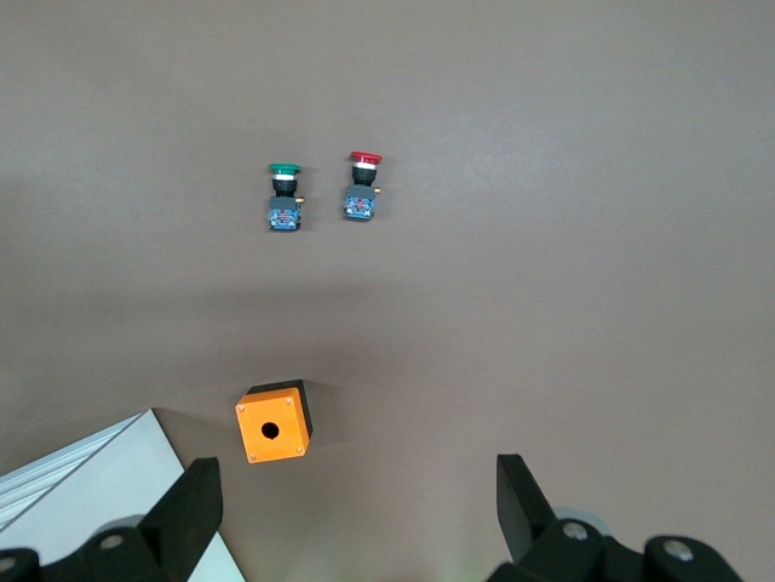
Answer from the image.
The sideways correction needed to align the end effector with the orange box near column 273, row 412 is 5 inches left.
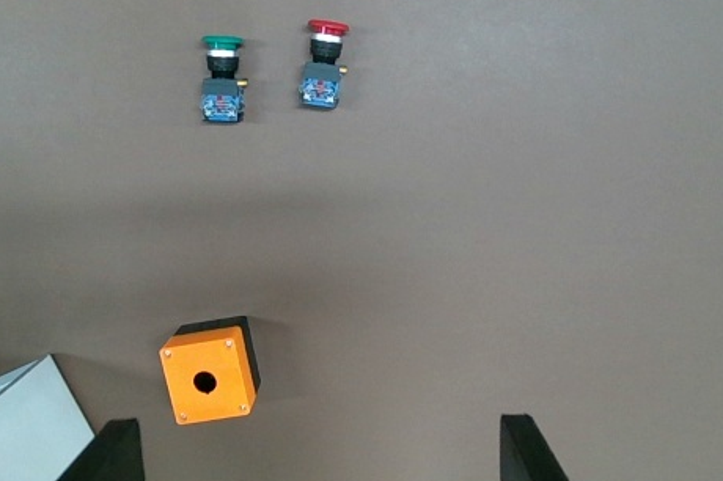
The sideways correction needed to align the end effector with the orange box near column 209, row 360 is 5 inches left.
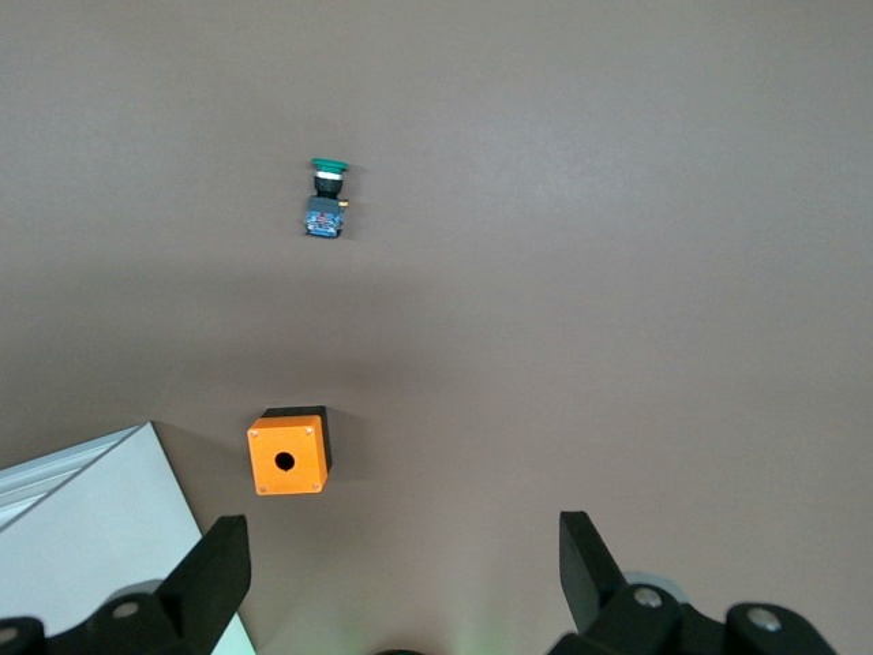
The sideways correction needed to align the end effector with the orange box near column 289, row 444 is 6 inches left.
